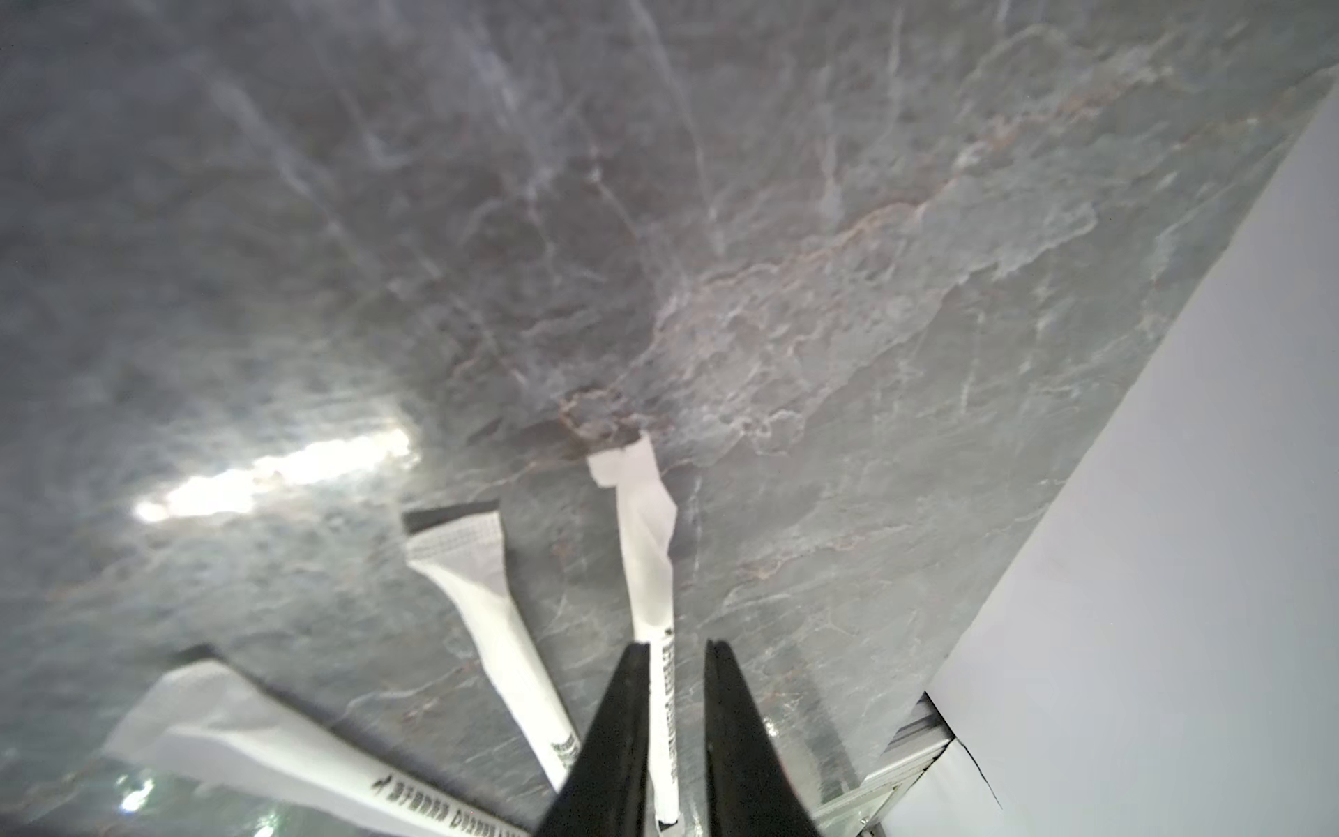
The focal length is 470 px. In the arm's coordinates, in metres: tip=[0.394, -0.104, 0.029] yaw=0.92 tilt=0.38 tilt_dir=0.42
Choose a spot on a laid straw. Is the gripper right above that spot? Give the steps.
Laid straw: pixel (646, 550)
Going straight down, the gripper lands at: (657, 617)
Error right in the image ≈ -0.002 m
Error up in the image ≈ 0.022 m
Image right, in the arm's axes = (cos(yaw), sin(yaw)) = (cos(0.92), sin(0.92)) = (0.606, 0.796)
Image up, in the arm's axes = (-sin(yaw), cos(yaw)) = (-0.796, 0.606)
Move = error right · image right + error up · image up = -0.002 · (0.606, 0.796) + 0.022 · (-0.796, 0.606) = (-0.019, 0.012) m
New position = tip + move = (0.394, -0.104) + (-0.019, 0.012) = (0.375, -0.092) m
Distance to move = √((-0.019)² + 0.012²) = 0.022 m
Lined up (within 0.02 m)? 0.022 ≥ 0.02, so no
